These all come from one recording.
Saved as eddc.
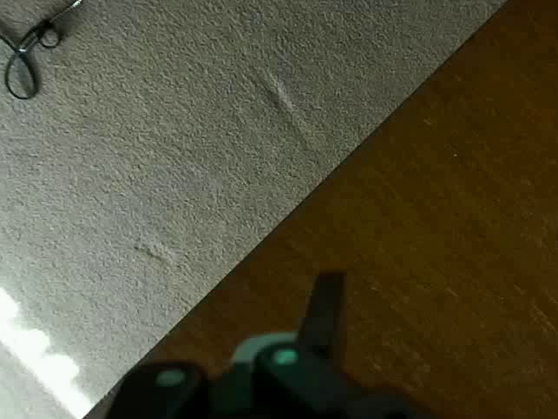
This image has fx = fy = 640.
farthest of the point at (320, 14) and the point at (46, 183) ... The point at (46, 183)
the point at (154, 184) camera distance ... 1.6 m
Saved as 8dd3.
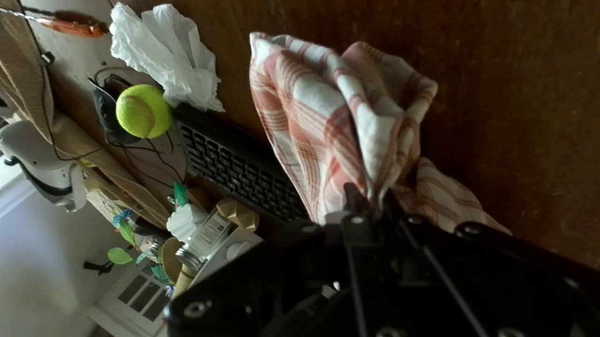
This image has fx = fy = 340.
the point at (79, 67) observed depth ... 0.5 m
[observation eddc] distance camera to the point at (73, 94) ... 1.6 m
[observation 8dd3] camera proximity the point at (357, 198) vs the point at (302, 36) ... The point at (357, 198)
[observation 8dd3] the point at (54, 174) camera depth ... 0.7 m
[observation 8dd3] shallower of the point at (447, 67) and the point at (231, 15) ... The point at (447, 67)
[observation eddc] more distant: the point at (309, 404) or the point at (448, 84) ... The point at (448, 84)
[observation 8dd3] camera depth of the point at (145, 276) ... 2.4 m
